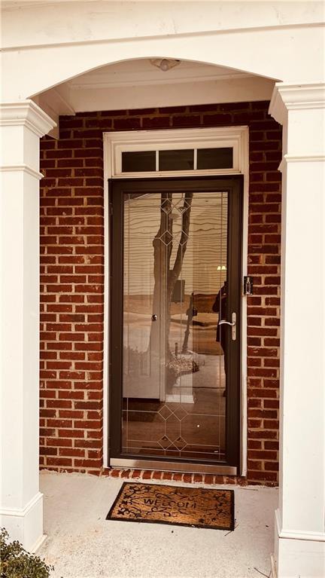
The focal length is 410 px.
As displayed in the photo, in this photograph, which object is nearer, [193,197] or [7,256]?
[7,256]

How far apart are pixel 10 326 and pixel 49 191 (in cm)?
140

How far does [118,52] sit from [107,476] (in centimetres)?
279

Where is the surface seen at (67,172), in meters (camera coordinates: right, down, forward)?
(-0.73, -0.89, 3.14)

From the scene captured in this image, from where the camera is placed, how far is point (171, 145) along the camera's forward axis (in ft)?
10.2

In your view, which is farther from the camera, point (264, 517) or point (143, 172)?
point (143, 172)

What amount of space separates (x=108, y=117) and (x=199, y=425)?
2443 mm

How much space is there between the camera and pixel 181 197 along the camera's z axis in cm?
309

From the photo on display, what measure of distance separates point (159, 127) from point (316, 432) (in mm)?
2302

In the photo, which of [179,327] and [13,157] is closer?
[13,157]

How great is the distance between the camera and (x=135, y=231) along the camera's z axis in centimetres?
316

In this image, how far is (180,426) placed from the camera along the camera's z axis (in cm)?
316

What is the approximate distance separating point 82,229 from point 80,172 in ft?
1.40

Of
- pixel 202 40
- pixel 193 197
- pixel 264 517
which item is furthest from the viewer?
pixel 193 197

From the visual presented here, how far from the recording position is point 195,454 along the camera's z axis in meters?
3.13

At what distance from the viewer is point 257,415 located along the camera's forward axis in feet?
9.73

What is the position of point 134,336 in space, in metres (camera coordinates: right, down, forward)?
(-0.22, 0.37, 3.20)

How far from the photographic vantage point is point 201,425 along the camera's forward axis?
10.3 feet

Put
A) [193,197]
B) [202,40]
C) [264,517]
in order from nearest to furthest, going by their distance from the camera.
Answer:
[202,40]
[264,517]
[193,197]

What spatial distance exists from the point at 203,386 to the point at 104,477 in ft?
3.30

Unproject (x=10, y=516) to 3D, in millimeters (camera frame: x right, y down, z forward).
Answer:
(-780, 1163, 2098)

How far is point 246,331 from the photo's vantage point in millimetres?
2990

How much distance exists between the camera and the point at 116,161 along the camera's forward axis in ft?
10.3
